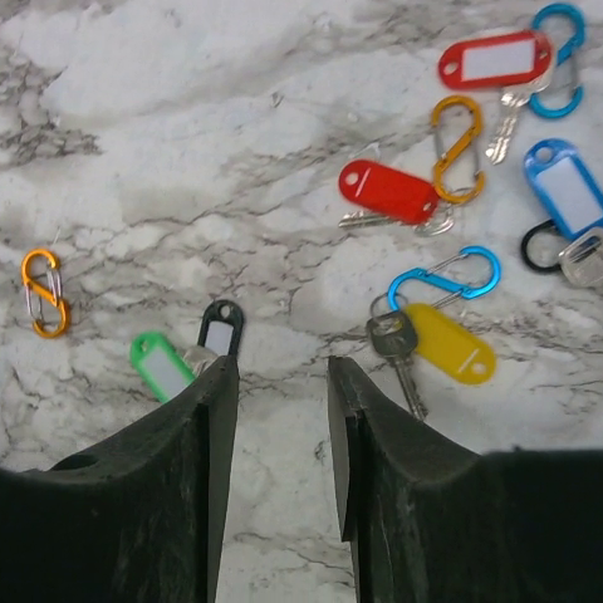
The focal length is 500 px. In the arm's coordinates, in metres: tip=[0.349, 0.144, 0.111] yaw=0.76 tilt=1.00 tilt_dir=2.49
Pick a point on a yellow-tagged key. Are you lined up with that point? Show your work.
Yellow-tagged key: at (450, 342)
Where the gripper would land if lowered straight down: (333, 361)
Offset right in the picture ~ 0.054 m
Offset up in the picture ~ 0.008 m
Picture right, in the arm's axes = (cos(yaw), sin(yaw)) = (cos(0.76), sin(0.76)) = (0.725, 0.689)
Picture up, in the arm's axes = (-sin(yaw), cos(yaw)) = (-0.689, 0.725)
Move = offset right * picture right + offset up * picture up = 0.054 * (0.725, 0.689) + 0.008 * (-0.689, 0.725) = (0.034, 0.043) m
New position = tip + move = (0.349, 0.144) + (0.034, 0.043) = (0.383, 0.187) m
Length of the move = sqrt(0.034**2 + 0.043**2) = 0.055 m
Lined up (within 0.02 m)? 0.055 >= 0.02, so no
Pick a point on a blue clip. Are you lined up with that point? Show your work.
Blue clip: at (444, 279)
Where the gripper would land if lowered straight down: (333, 361)
Offset right in the picture ~ 0.053 m
Offset up in the picture ~ 0.037 m
Picture right, in the arm's axes = (cos(yaw), sin(yaw)) = (cos(0.76), sin(0.76)) = (0.725, 0.689)
Picture up, in the arm's axes = (-sin(yaw), cos(yaw)) = (-0.689, 0.725)
Move = offset right * picture right + offset up * picture up = 0.053 * (0.725, 0.689) + 0.037 * (-0.689, 0.725) = (0.013, 0.063) m
New position = tip + move = (0.349, 0.144) + (0.013, 0.063) = (0.362, 0.207) m
Length of the move = sqrt(0.013**2 + 0.063**2) = 0.064 m
Lined up (within 0.02 m)? 0.064 >= 0.02, so no
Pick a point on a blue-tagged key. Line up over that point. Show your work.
Blue-tagged key: at (567, 189)
Where the gripper would land if lowered straight down: (333, 361)
Offset right in the picture ~ 0.104 m
Offset up in the picture ~ 0.072 m
Picture right, in the arm's axes = (cos(yaw), sin(yaw)) = (cos(0.76), sin(0.76)) = (0.725, 0.689)
Picture up, in the arm's axes = (-sin(yaw), cos(yaw)) = (-0.689, 0.725)
Move = offset right * picture right + offset up * picture up = 0.104 * (0.725, 0.689) + 0.072 * (-0.689, 0.725) = (0.026, 0.124) m
New position = tip + move = (0.349, 0.144) + (0.026, 0.124) = (0.375, 0.268) m
Length of the move = sqrt(0.026**2 + 0.124**2) = 0.127 m
Lined up already (within 0.02 m)? 0.127 >= 0.02, so no
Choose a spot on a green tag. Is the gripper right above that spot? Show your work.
Green tag: at (161, 363)
Where the gripper would land if lowered straight down: (333, 361)
Offset right in the picture ~ -0.089 m
Offset up in the picture ~ -0.001 m
Picture right, in the arm's axes = (cos(yaw), sin(yaw)) = (cos(0.76), sin(0.76)) = (0.725, 0.689)
Picture up, in the arm's axes = (-sin(yaw), cos(yaw)) = (-0.689, 0.725)
Move = offset right * picture right + offset up * picture up = -0.089 * (0.725, 0.689) + (-0.001) * (-0.689, 0.725) = (-0.064, -0.062) m
New position = tip + move = (0.349, 0.144) + (-0.064, -0.062) = (0.285, 0.082) m
Length of the move = sqrt((-0.064)**2 + (-0.062)**2) = 0.089 m
Lined up (within 0.02 m)? 0.089 >= 0.02, so no
